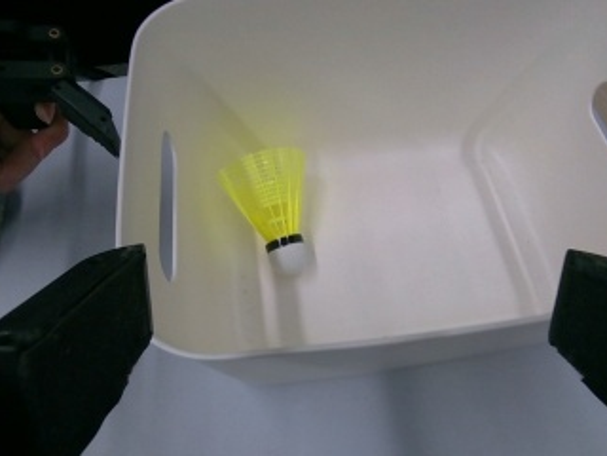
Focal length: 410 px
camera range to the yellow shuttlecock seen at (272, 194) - 11 inches.
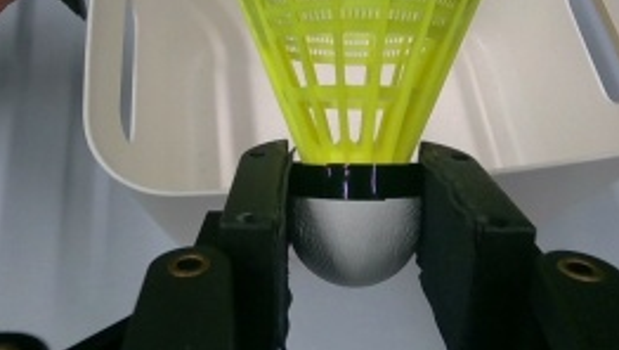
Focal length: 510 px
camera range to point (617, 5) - 10 inches.
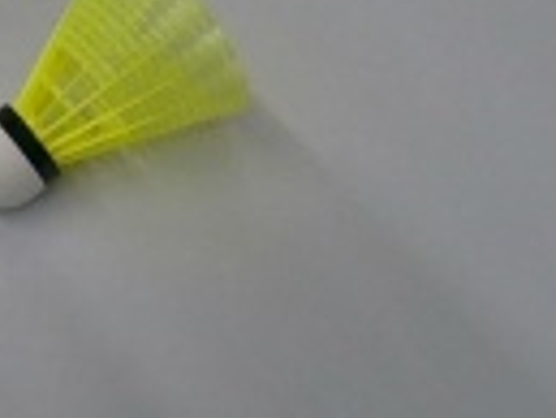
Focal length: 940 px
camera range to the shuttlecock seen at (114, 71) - 10 inches.
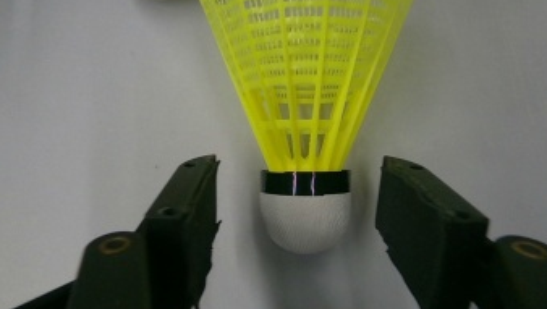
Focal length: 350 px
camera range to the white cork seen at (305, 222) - 4 inches.
